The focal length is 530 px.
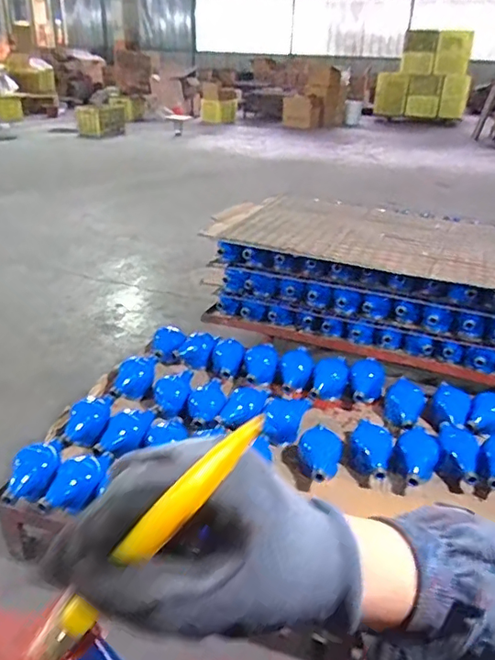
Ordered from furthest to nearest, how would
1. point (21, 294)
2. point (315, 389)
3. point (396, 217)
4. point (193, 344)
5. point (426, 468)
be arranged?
point (21, 294) → point (396, 217) → point (193, 344) → point (315, 389) → point (426, 468)

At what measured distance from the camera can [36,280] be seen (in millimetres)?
2560

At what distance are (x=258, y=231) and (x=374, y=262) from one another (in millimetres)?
404

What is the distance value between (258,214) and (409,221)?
0.572m

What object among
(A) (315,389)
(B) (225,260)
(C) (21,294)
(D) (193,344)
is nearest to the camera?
(A) (315,389)

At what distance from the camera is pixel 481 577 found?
271 mm

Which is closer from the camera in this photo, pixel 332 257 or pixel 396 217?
pixel 332 257

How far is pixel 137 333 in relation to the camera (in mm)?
2123

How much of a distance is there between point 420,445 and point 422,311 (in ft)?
1.797

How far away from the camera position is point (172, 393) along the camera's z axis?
128.5 cm

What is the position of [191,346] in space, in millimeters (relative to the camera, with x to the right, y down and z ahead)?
(-165, 50, 1545)

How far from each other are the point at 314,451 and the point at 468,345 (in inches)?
27.81

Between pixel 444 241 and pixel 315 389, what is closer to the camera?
pixel 315 389

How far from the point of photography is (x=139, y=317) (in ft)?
7.434

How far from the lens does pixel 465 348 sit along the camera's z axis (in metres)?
1.577

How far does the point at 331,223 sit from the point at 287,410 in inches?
33.20

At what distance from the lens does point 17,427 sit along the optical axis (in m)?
1.431

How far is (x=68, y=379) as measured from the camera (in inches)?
61.44

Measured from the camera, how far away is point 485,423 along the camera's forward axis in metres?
1.258

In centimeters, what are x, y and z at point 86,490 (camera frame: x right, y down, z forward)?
(-30.1, 30.1, 98.7)

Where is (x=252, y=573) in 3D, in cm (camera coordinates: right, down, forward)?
(0.2, 9.7, 21.1)

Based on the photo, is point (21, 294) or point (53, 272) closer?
point (21, 294)

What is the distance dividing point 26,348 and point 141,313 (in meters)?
0.699
